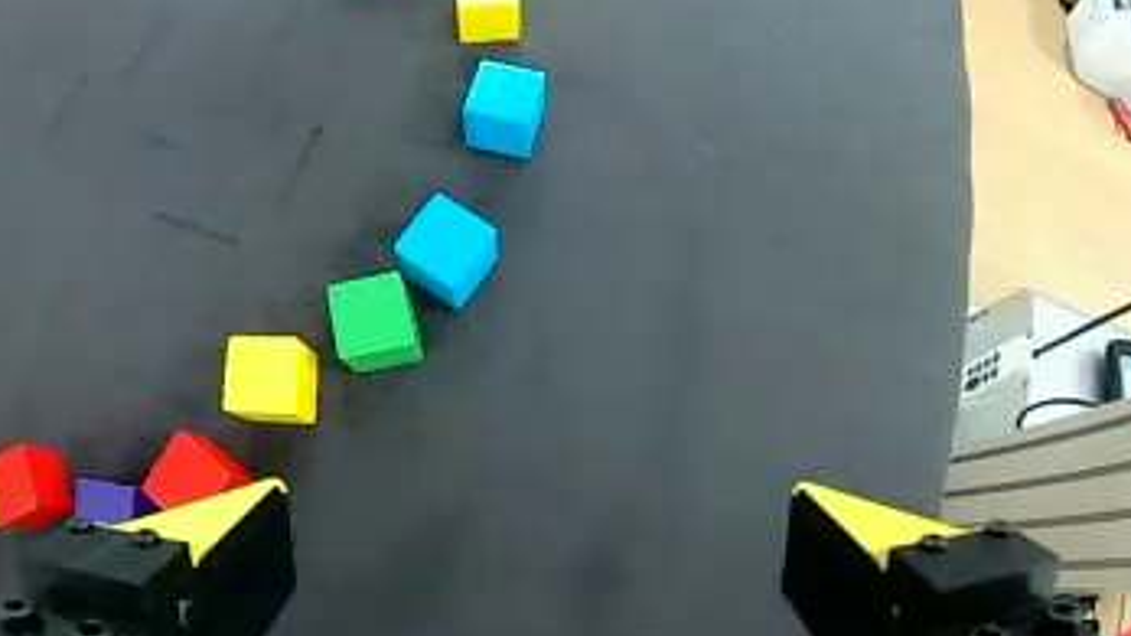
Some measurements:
Q: How far does the blue cube at pixel column 451, row 246 lie from the point of view of this shot in cm? Round it.
A: About 27 cm.
Q: What's the actual width across the blue cube at pixel column 451, row 246 in cm? Round it.
A: About 4 cm.
Q: Measure the width of the green cube at pixel column 369, row 308 from the image. (in cm) Round it.
A: About 3 cm.
Q: Work out how far the blue cube at pixel column 451, row 246 is from the green cube at pixel column 369, row 308. (in cm) Round it.
A: About 4 cm.
Q: how far away is the yellow cube at pixel column 268, row 373 from the camera in this shot
(in cm) Round it.
A: About 25 cm.
